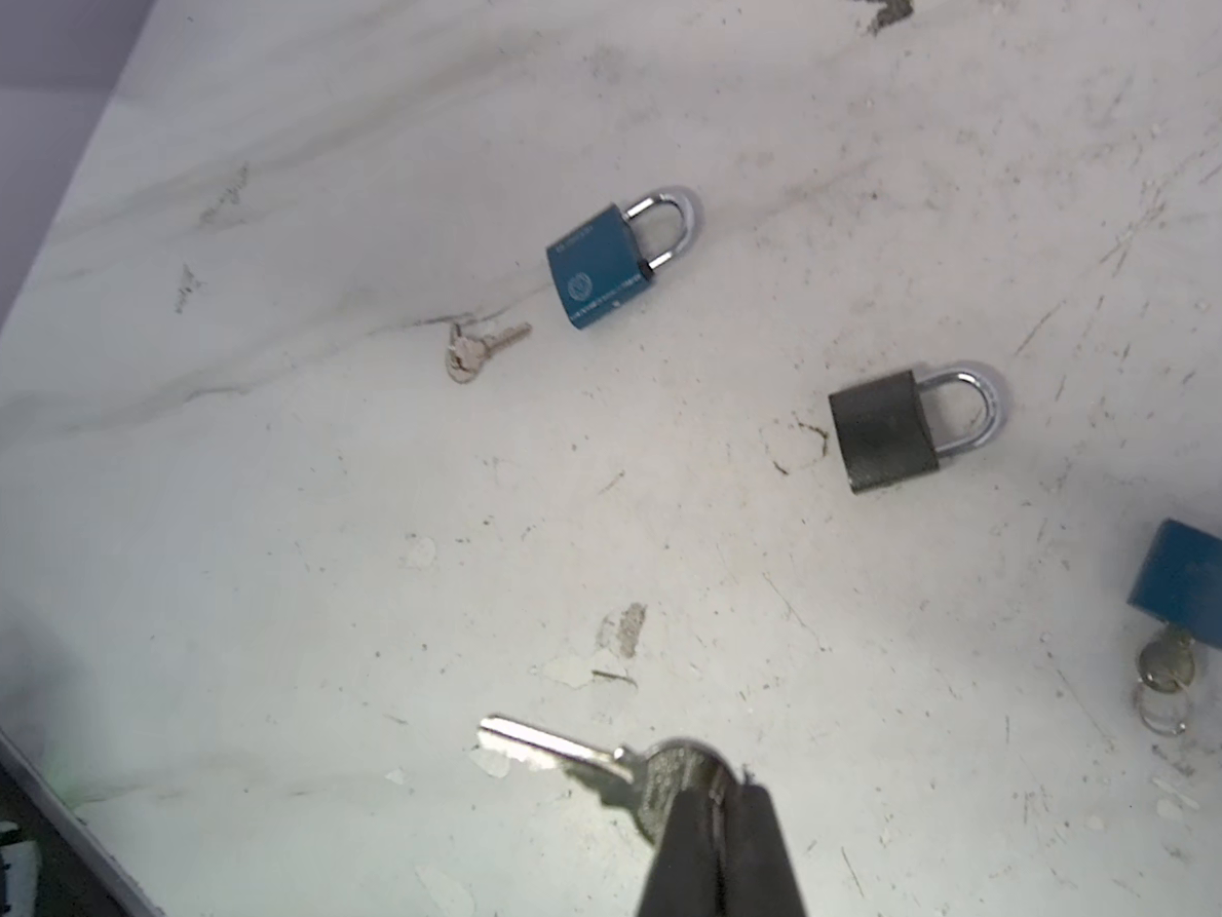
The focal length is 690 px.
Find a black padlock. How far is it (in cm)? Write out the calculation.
Position in the image: (892, 450)
Edge pixels: (906, 371), (935, 470)
Span in the image = sqrt((935 - 906)^2 + (470 - 371)^2) = 103 px
Actual span ≈ 3.1 cm
Depth = focal length * actual span / span in the image = 690 * 3.1 / 103 = 20.8 cm
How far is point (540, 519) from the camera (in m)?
0.27
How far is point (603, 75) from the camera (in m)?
0.32
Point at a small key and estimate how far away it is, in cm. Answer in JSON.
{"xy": [468, 351], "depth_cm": 30.5}
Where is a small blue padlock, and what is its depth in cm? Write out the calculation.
Position in the image: (598, 261)
Edge pixels: (557, 291), (697, 204)
Span in the image = sqrt((697 - 557)^2 + (291 - 204)^2) = 165 px
Actual span ≈ 6.5 cm
Depth = focal length * actual span / span in the image = 690 * 6.5 / 165 = 27.2 cm
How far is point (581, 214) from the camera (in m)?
0.30
